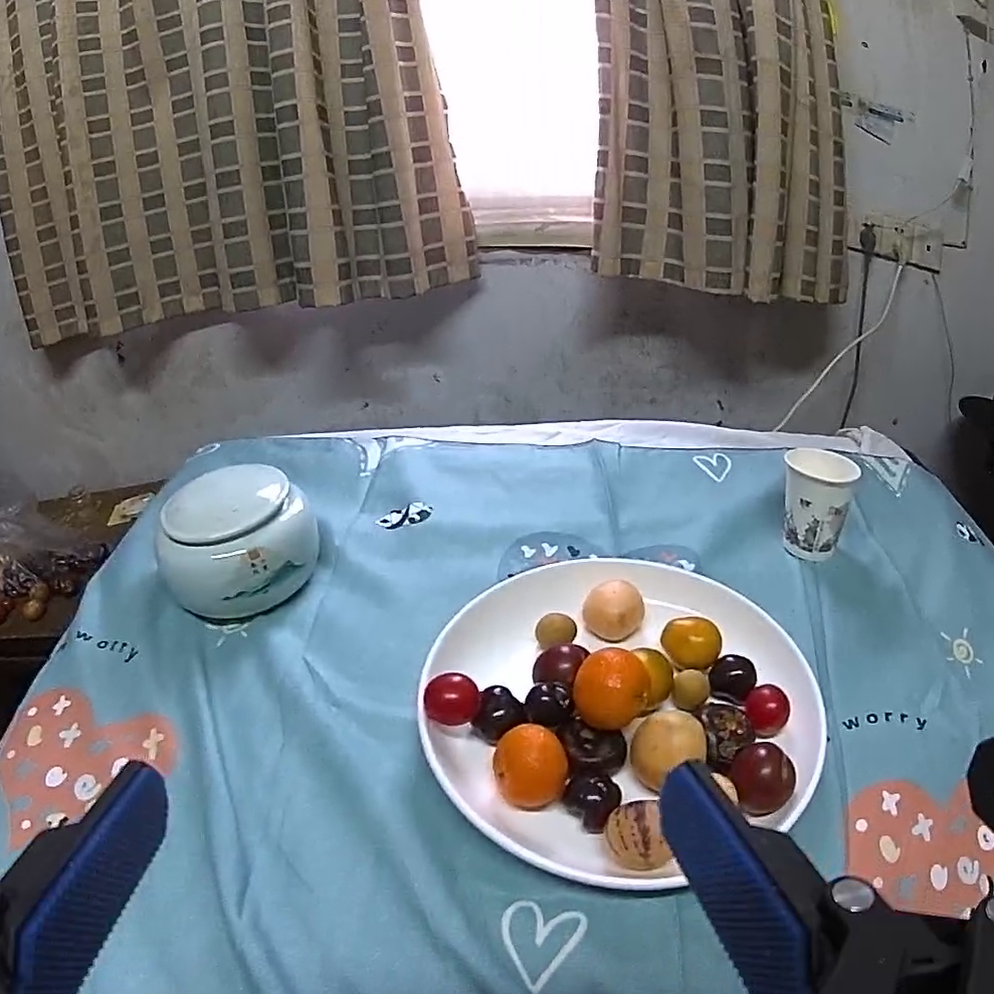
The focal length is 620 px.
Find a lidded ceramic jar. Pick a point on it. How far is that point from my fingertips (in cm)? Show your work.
Where the fingertips would meet: pixel (411, 749), depth ≈ 13.1 cm
Lidded ceramic jar: pixel (239, 543), depth ≈ 44.4 cm
Forward = object depth - fingertip depth = 44.4 - 13.1 = 31.3 cm
Right of the fingertips ≈ -12.7 cm
Down from the fingertips ≈ -6.8 cm
Distance = √(forward² + right² + down²) = √(31.3² + (-12.7)² + (-6.8)²) = 34.5 cm
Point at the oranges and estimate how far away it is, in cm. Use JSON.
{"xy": [611, 688], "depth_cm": 31.6}
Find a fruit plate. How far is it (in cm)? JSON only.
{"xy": [463, 746], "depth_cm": 35.9}
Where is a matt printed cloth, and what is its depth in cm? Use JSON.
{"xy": [313, 856], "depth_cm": 31.9}
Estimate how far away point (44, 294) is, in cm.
95.6
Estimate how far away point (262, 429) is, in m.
1.203
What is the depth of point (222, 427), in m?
1.202
